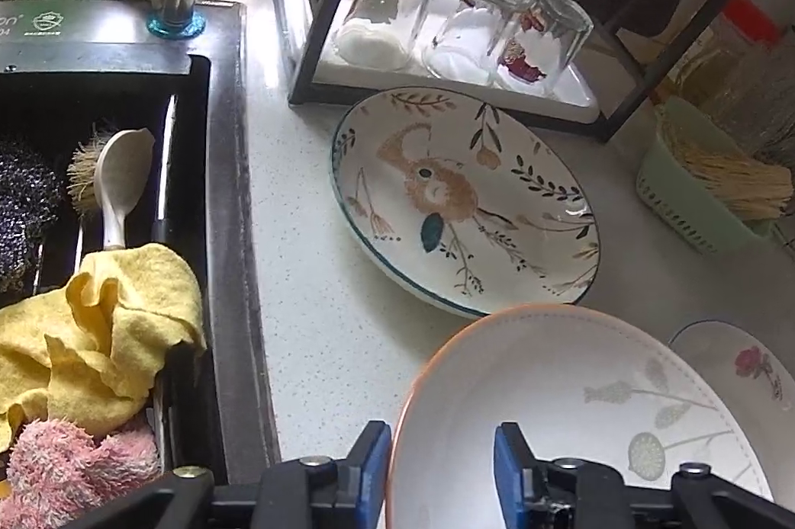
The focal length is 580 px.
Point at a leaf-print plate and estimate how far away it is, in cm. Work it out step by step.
Position in the image: (457, 201)
Endpoints: (349, 112), (578, 300)
Span in pixels = sqrt((578 - 349)**2 + (300 - 112)**2) = 296 px
True span ~ 18.3 cm
Depth = focal length * true span / span in pixels = 580 * 18.3 / 296 = 35.9 cm
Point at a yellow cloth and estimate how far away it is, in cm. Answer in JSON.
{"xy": [80, 352], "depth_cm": 25.4}
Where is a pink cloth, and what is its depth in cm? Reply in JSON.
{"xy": [59, 472], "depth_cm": 20.7}
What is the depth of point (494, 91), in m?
0.43
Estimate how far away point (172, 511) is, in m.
0.08
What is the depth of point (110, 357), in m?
0.25
